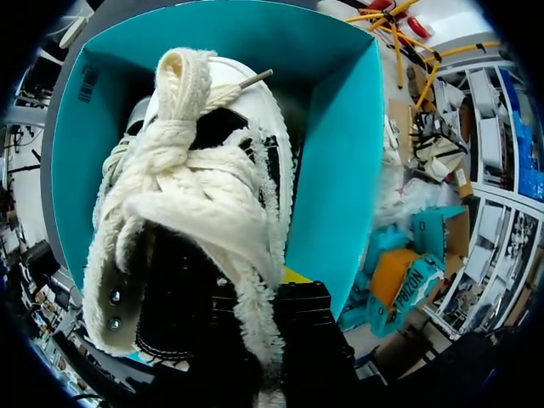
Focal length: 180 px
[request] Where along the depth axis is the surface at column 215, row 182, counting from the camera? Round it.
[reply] 6 centimetres.
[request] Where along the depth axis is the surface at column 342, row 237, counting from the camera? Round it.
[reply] 14 centimetres.
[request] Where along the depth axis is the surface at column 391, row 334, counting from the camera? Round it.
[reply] 97 centimetres.
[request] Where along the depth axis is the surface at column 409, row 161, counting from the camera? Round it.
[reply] 107 centimetres.
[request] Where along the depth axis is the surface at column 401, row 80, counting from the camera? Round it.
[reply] 96 centimetres.
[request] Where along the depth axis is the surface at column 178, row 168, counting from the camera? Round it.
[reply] 6 centimetres.
